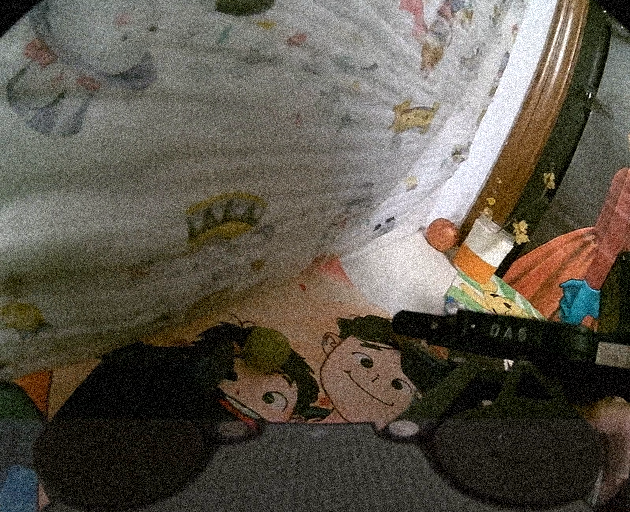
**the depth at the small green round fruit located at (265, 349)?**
About 15 cm.

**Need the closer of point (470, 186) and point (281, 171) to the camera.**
Closer: point (281, 171)

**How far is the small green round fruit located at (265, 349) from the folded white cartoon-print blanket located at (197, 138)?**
~12 cm

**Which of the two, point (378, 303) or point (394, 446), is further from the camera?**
Point (378, 303) sits farther back.

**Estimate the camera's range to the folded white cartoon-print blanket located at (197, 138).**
7 cm or so.

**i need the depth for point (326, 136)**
Roughly 11 cm from the viewpoint.

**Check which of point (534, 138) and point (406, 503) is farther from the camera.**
Probably point (534, 138).

